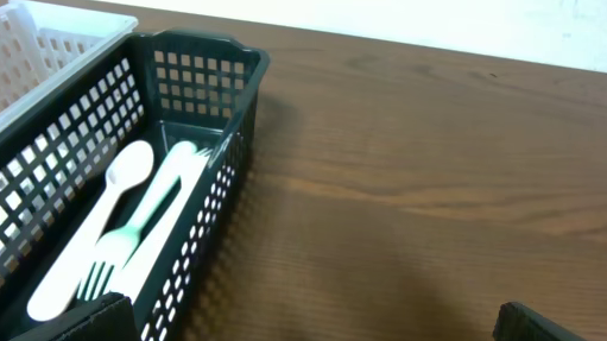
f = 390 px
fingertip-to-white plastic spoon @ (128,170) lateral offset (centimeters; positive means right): -15
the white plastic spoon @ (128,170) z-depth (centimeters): 31
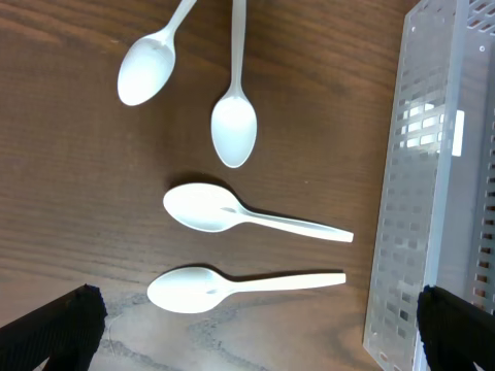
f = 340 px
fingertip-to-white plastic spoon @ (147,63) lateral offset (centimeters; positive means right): -9
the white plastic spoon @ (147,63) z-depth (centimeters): 26
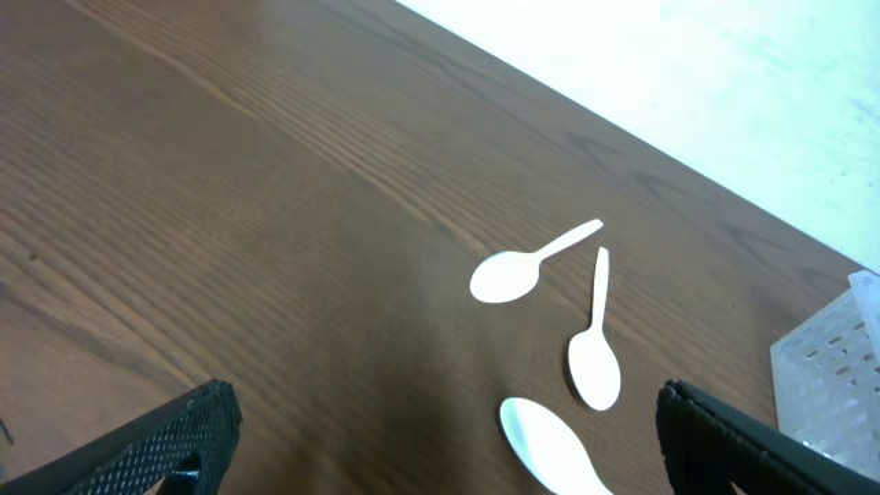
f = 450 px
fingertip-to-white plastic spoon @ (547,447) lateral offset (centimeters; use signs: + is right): +6
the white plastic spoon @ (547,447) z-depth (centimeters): 24
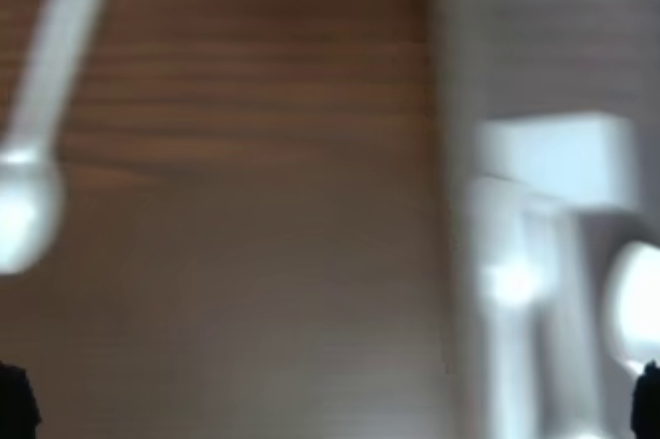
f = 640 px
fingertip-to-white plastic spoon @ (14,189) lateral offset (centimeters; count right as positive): -15
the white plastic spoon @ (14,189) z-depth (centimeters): 31
